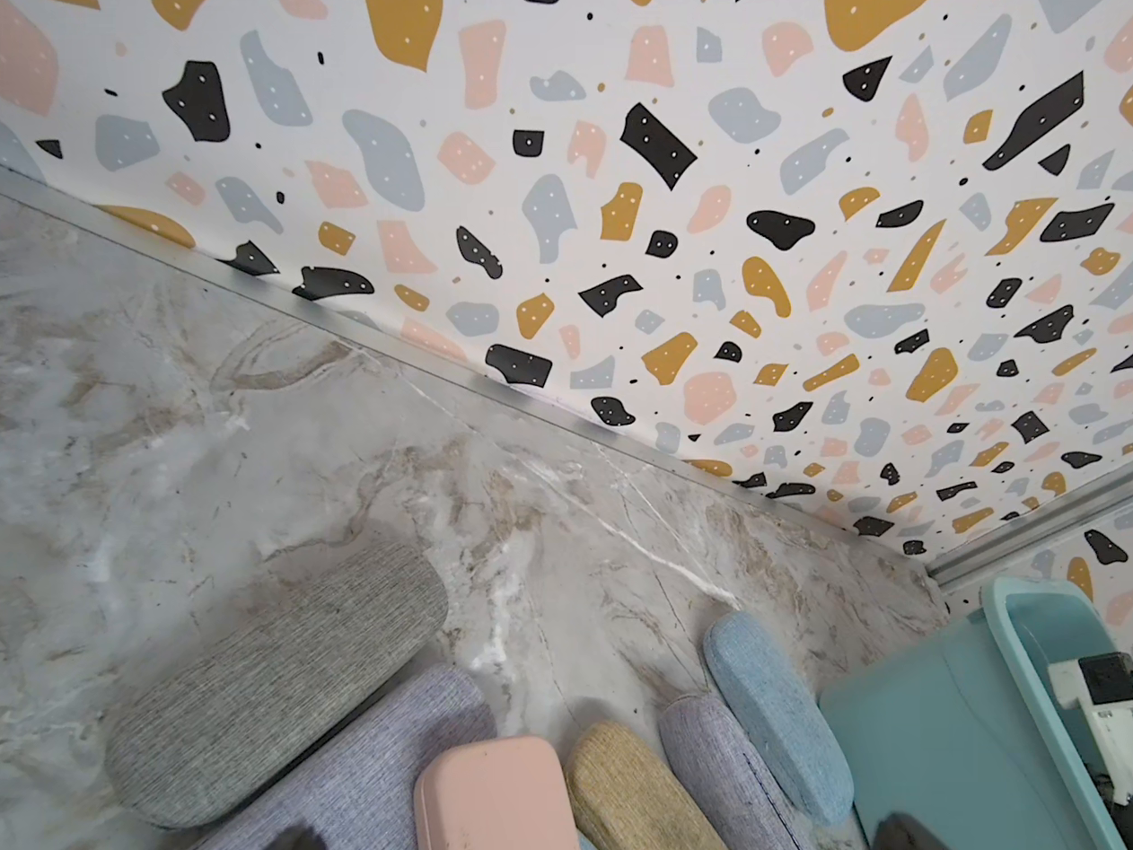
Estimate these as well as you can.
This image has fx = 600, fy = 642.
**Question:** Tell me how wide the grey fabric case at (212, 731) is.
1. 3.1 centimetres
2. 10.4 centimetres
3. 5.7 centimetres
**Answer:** 3

